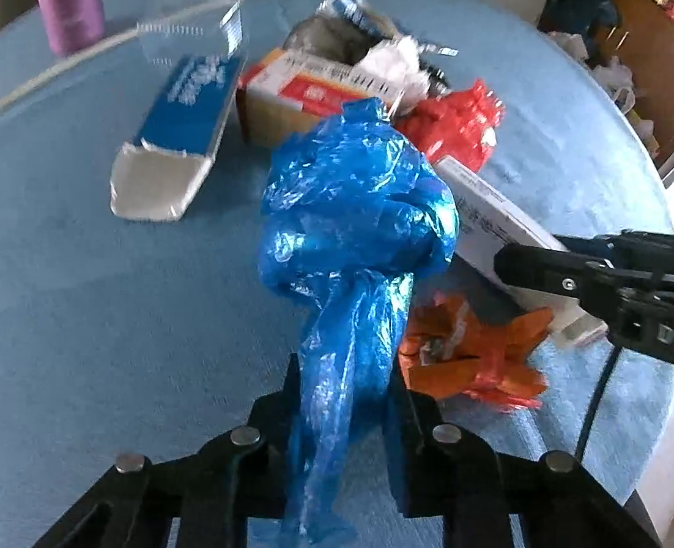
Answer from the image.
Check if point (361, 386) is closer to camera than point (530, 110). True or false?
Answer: true
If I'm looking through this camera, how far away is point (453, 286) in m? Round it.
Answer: around 0.18 m
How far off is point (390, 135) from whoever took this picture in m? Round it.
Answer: around 0.11 m
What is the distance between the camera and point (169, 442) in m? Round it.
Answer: around 0.12 m
